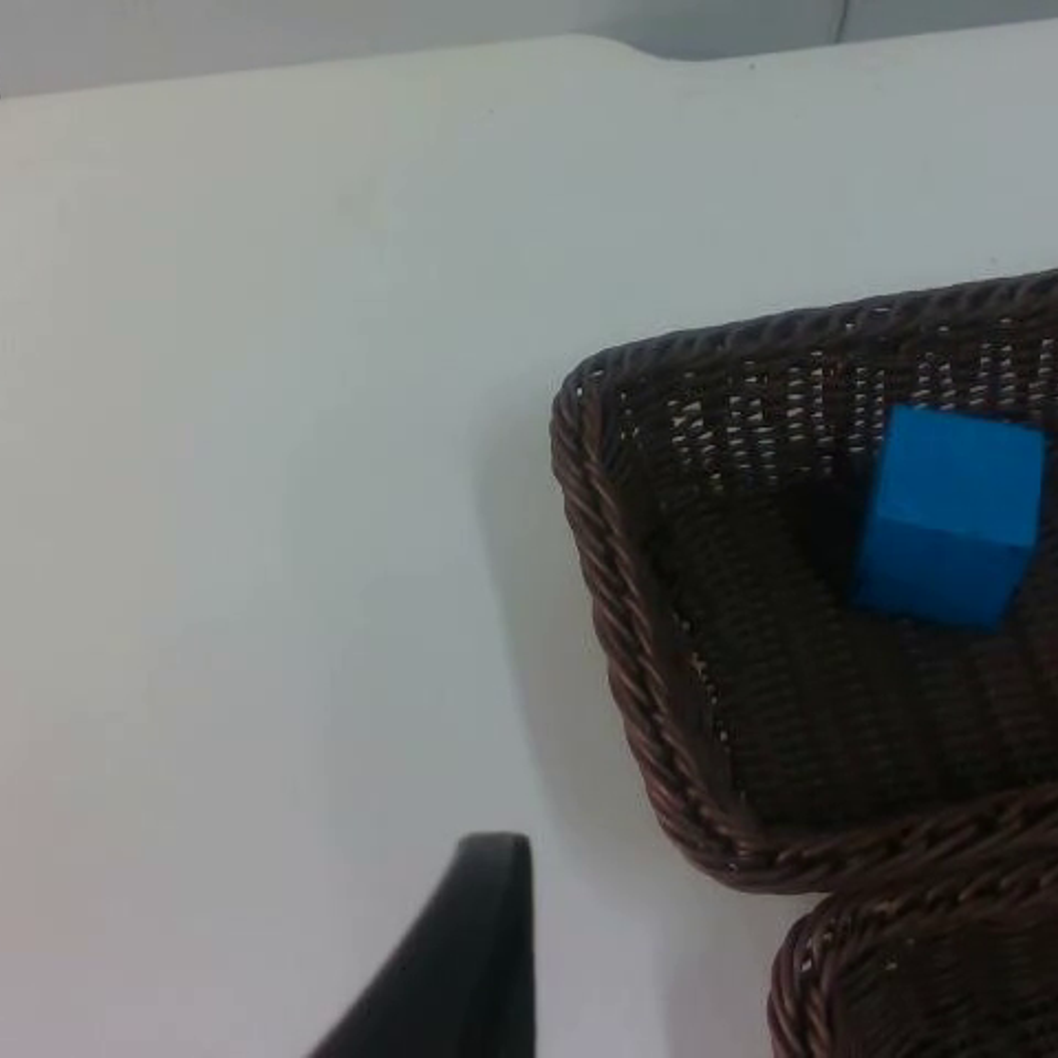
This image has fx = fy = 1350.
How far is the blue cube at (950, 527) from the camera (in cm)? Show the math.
Physical size: about 6.9 cm
Endpoints: (932, 621), (973, 418)
Size in pixels = sqrt((973 - 932)^2 + (621 - 418)^2) = 207 px
Distance from the camera = focal length * physical size / size in pixels = 1350 * 6.9 / 207 = 45.0 cm
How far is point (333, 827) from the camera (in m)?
0.44
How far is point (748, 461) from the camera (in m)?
0.49
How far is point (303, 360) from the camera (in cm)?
53.5
